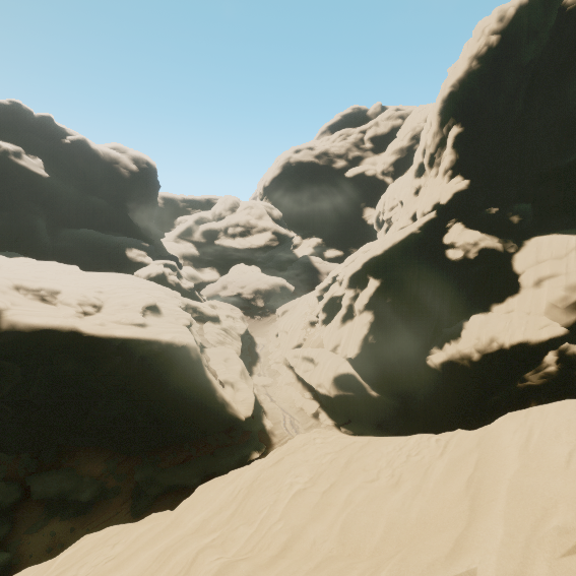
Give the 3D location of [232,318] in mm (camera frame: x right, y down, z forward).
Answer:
(-8409, 4693, 49085)

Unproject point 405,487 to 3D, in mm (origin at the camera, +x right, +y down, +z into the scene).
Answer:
(3258, 5508, 8842)

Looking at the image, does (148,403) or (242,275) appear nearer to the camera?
(148,403)

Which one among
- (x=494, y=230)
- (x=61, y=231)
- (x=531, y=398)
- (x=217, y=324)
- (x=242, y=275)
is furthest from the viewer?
(x=242, y=275)

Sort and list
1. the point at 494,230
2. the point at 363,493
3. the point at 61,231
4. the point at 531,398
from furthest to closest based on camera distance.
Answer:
the point at 61,231 > the point at 494,230 > the point at 531,398 > the point at 363,493

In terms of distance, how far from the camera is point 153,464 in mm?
24560

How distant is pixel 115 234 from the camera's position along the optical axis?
202ft

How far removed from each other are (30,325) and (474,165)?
140ft

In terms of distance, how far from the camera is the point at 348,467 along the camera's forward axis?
11.1 metres

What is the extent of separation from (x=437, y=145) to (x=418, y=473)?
1493 inches

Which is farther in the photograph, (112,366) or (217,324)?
(217,324)

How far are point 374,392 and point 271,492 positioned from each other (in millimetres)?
22725

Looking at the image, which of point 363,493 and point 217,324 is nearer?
point 363,493

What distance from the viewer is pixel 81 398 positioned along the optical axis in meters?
23.7

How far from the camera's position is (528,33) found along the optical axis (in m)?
31.2

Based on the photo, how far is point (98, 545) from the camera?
436 inches

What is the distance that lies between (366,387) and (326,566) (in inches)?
1029

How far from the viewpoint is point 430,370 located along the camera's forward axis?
92.8ft

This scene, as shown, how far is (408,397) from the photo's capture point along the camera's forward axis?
31957mm

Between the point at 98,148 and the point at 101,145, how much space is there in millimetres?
8293

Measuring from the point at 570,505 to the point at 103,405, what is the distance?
2665cm

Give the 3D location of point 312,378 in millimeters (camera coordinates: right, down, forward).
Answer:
(2688, 9924, 35252)

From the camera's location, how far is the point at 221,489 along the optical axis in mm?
11798
